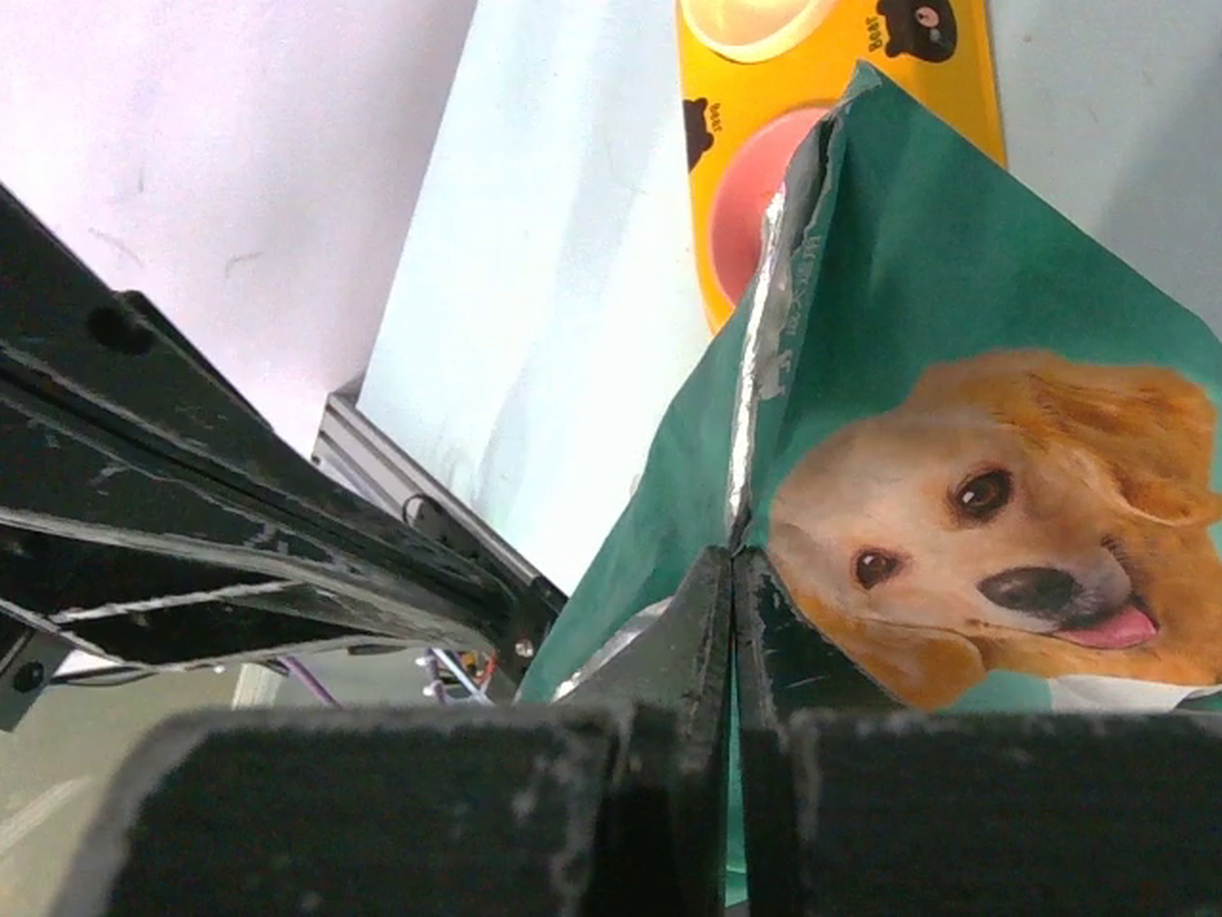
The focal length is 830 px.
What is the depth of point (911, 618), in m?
0.174
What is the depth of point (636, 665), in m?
0.091
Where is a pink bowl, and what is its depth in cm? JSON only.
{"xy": [755, 172], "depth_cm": 50.7}
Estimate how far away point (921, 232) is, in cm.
14.7
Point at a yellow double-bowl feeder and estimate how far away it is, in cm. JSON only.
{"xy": [772, 52], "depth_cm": 48.9}
